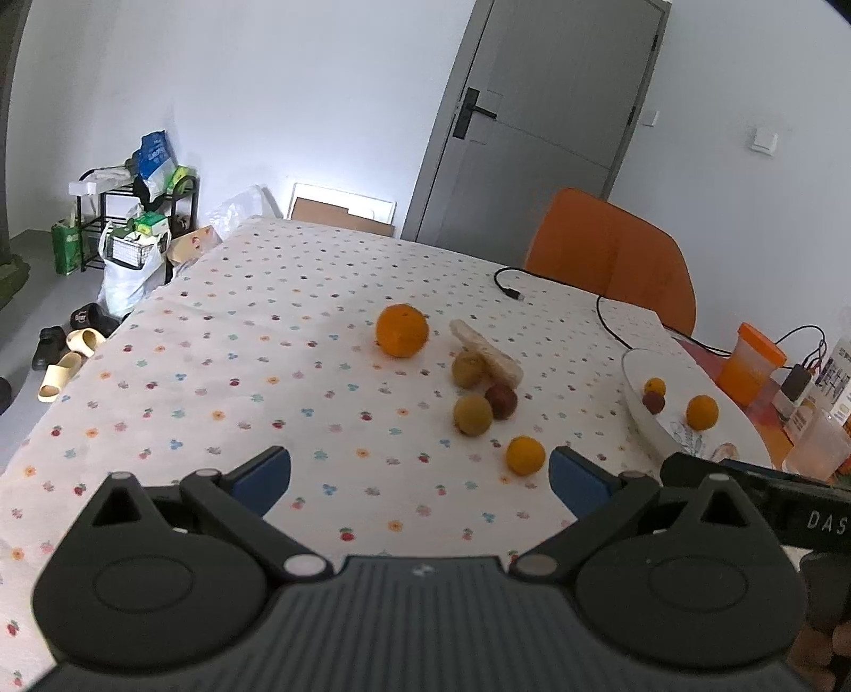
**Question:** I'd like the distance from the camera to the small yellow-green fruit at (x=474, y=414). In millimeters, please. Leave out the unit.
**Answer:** 259

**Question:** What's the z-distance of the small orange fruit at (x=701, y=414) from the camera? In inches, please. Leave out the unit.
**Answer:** 13.4

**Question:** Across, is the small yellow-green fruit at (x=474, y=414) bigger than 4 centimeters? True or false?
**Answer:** False

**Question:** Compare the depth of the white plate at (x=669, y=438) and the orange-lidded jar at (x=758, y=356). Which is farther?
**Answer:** orange-lidded jar

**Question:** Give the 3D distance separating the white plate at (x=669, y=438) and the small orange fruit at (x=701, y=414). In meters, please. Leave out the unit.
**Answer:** 0.127

